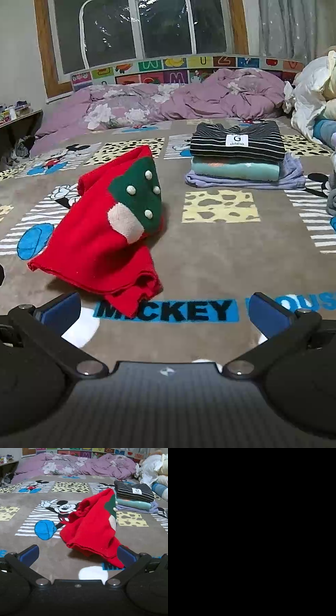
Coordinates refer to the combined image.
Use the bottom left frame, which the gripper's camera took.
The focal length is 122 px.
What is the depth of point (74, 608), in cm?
4.2
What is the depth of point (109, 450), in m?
1.583
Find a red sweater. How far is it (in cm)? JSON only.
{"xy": [91, 530], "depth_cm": 29.6}
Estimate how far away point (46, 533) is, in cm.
39.6
